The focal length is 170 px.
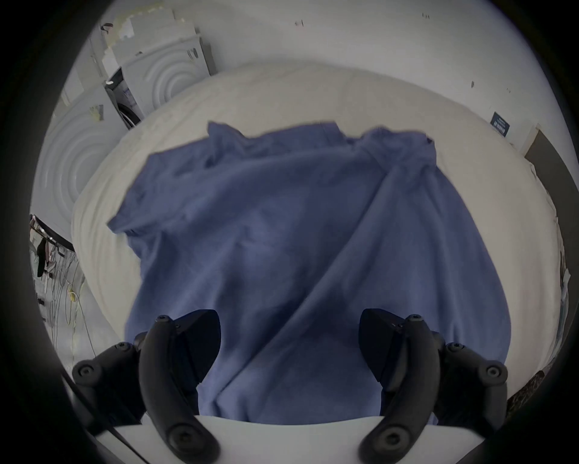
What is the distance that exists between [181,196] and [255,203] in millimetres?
95

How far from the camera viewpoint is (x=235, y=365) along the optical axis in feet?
0.400

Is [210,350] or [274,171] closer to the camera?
[210,350]

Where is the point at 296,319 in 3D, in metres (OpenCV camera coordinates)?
(0.006, 0.074, 0.135)

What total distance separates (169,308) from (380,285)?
8.94 inches

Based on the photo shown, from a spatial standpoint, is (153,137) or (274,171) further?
(153,137)

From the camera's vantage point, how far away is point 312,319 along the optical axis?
0.134m

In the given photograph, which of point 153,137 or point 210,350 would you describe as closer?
point 210,350

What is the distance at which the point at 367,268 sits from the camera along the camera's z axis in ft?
0.489

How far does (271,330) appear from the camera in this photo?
0.444 feet

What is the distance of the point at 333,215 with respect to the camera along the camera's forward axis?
17.4cm

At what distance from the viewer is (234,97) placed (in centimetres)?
32.2

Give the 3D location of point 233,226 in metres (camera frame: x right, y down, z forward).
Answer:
(-0.061, -0.007, 0.180)

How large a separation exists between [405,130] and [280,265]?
0.299m

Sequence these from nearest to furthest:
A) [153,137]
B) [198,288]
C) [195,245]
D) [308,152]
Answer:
[198,288] < [195,245] < [308,152] < [153,137]

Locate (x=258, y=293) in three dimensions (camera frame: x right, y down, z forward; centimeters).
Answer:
(-2.9, 5.6, 14.8)

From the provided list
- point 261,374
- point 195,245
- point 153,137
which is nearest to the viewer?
point 261,374

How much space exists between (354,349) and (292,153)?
0.220 meters

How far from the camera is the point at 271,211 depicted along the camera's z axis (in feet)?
0.590

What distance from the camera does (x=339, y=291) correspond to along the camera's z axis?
0.462 ft

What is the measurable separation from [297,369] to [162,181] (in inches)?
11.36

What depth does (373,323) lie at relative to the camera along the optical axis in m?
0.092

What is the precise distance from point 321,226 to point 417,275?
4.59 inches
